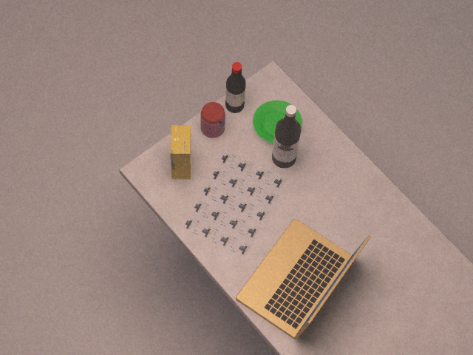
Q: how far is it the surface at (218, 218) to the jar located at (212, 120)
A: 0.30 m
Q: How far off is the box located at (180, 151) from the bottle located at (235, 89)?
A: 0.28 m
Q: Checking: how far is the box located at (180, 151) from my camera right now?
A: 3.11 m
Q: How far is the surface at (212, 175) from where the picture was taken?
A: 3.28 m
